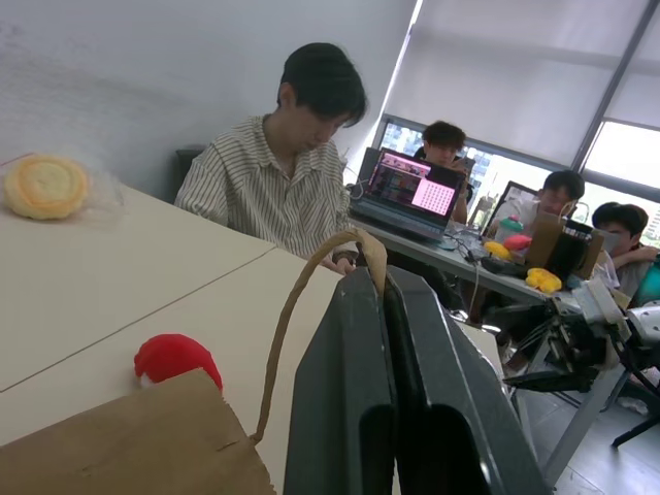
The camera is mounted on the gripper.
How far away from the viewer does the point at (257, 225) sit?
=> 40.3 inches
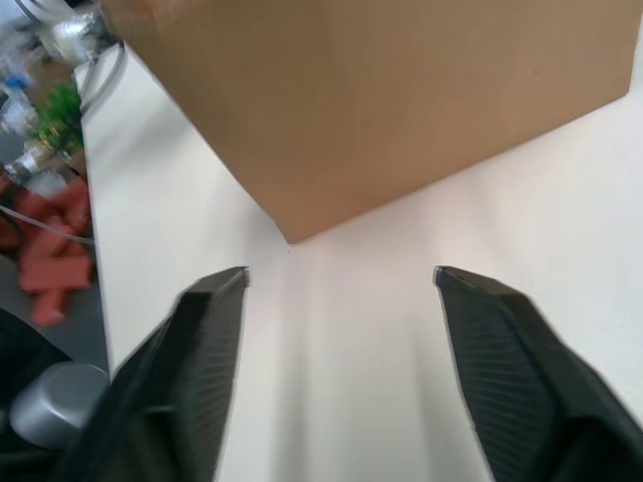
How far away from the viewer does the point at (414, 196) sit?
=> 8.3 inches
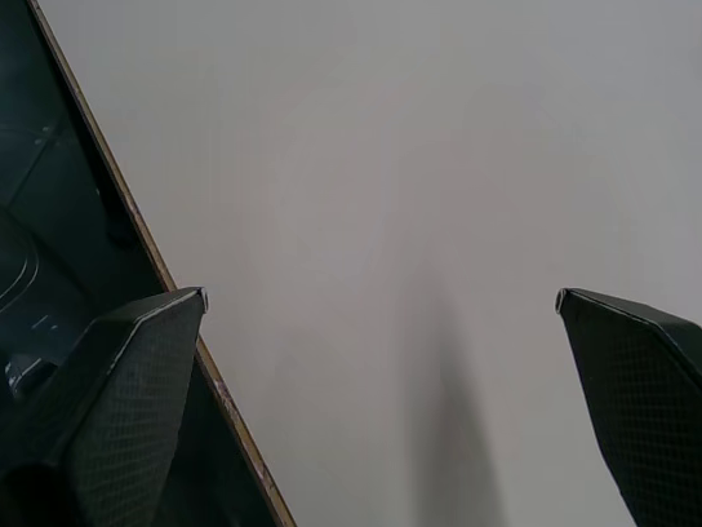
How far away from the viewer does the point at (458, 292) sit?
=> 5.9 inches
